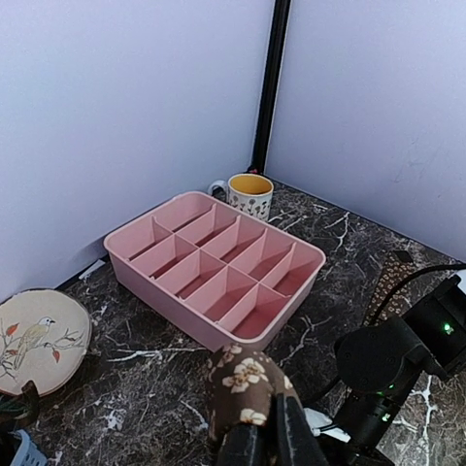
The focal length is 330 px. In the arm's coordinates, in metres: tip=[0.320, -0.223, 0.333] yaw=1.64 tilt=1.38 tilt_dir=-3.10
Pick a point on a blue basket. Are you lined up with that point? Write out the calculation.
Blue basket: at (24, 450)
Spot straight below the gripper: below the image
Error right in the image: about -0.214 m
Error up in the image: about 0.014 m
Image right, in the arm's axes = (cos(yaw), sin(yaw)) = (cos(1.64), sin(1.64)) = (-0.069, 0.998)
Image up, in the arm's axes = (-sin(yaw), cos(yaw)) = (-0.998, -0.069)
Move = error right * image right + error up * image up = -0.214 * (-0.069, 0.998) + 0.014 * (-0.998, -0.069) = (0.001, -0.215) m
Target = tip + move = (0.320, -0.223) + (0.001, -0.215) = (0.321, -0.438) m
Distance to move = sqrt(0.001^2 + (-0.215)^2) = 0.215 m
Lined up (within 0.02 m)? 0.215 >= 0.02, so no
